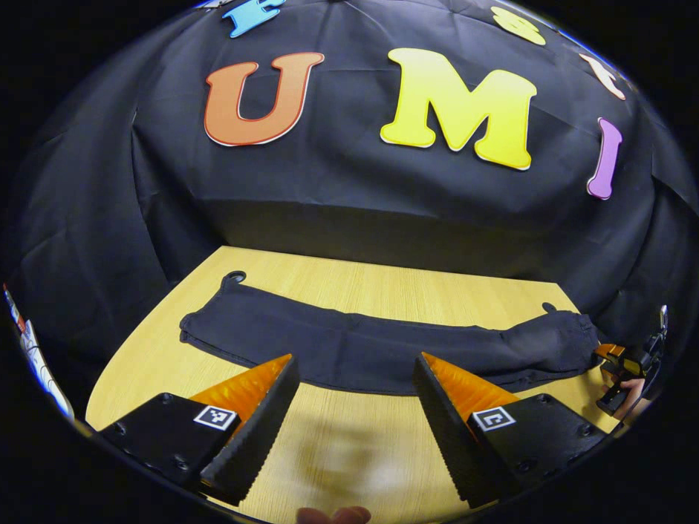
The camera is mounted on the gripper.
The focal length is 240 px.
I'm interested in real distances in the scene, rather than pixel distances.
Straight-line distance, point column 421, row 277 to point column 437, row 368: 49.3 centimeters.
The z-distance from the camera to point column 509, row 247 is 52.3 centimeters.
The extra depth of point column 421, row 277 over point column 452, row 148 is 18.0 centimeters.
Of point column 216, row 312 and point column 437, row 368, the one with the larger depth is point column 216, row 312.
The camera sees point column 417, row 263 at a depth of 61.3 centimeters.
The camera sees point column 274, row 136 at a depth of 45.5 centimeters.
